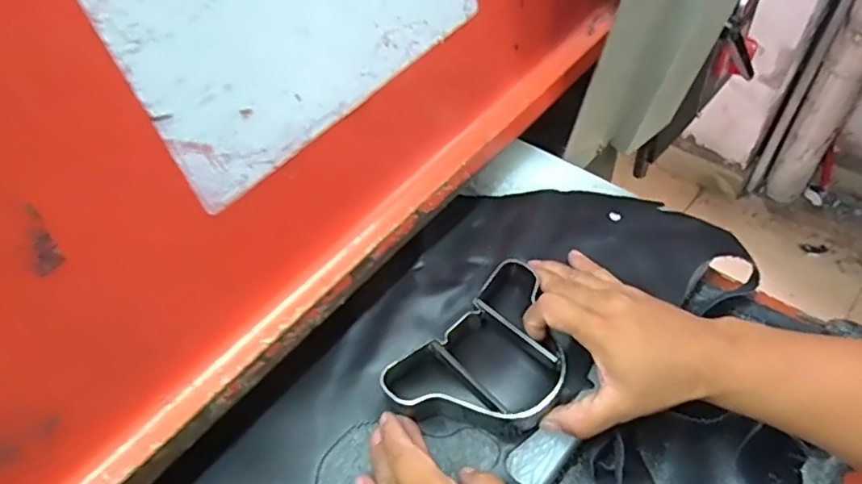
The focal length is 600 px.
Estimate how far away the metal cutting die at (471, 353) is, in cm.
43.4
